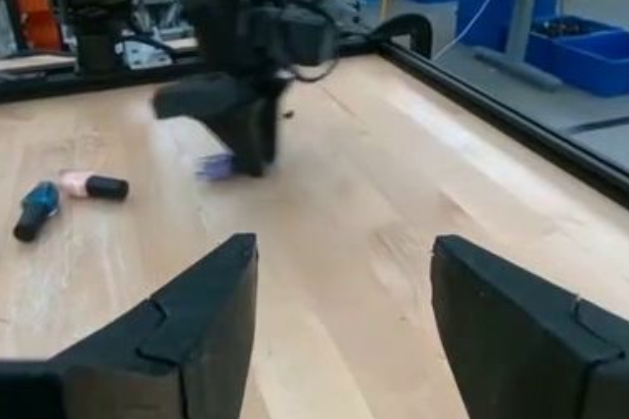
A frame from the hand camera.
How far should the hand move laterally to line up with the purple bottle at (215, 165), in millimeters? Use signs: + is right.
-75
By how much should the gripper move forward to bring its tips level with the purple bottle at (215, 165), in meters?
0.337
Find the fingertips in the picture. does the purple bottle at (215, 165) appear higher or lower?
higher
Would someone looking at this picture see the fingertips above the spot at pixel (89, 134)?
no
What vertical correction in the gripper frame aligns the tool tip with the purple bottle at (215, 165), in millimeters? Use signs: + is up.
-111
